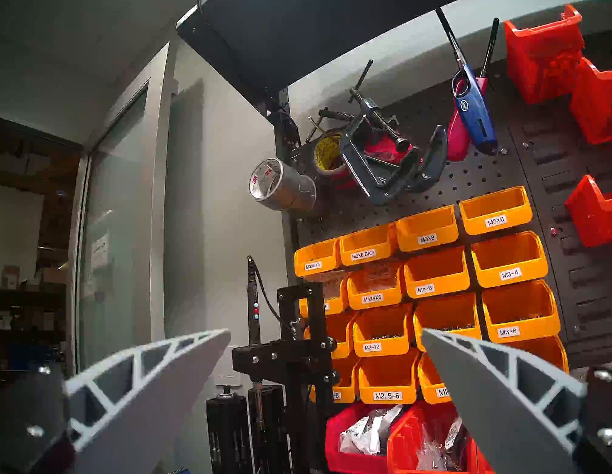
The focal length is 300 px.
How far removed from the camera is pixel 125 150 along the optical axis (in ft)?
4.387

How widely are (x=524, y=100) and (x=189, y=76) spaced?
1.391 meters

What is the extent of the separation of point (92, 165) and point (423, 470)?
2072 mm

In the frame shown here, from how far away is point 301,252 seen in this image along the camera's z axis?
56.9 cm

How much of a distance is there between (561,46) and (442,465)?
1.859 feet

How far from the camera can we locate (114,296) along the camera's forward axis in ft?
3.729

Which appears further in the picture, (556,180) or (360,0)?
(360,0)

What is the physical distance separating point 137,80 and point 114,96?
0.844 meters

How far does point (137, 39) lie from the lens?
167.4cm

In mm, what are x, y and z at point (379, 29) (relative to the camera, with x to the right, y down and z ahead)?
(154, -449, 595)

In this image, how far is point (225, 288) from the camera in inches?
37.37

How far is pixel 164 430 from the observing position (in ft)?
0.245

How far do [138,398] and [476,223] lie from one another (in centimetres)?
43.5

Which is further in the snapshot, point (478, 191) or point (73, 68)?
point (73, 68)

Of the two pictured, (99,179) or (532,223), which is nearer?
(532,223)

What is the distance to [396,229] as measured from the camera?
0.463 meters

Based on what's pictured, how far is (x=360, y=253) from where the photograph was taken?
0.488 m

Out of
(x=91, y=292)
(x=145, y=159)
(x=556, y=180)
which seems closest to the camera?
(x=556, y=180)

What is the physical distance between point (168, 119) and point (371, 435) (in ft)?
4.069

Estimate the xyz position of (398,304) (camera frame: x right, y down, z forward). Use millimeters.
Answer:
(154, 112, 475)

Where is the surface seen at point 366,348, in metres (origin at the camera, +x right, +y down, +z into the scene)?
(0.095, 0.176, 0.450)

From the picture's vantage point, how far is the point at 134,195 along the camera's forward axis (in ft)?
3.774

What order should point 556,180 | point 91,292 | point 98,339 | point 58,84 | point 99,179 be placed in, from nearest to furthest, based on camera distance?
point 556,180, point 98,339, point 91,292, point 99,179, point 58,84
